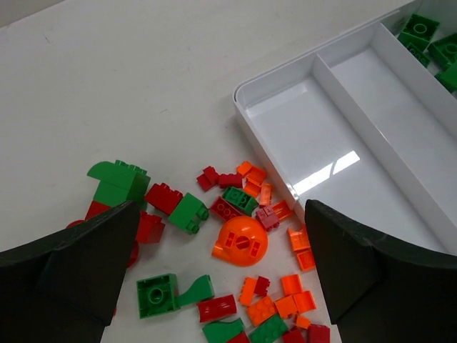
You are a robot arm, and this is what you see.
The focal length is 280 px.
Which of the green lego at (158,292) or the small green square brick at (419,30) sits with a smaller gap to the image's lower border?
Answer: The green lego.
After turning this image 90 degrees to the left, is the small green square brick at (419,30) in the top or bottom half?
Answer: Top.
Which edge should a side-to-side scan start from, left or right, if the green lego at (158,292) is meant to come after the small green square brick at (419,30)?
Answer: Right.
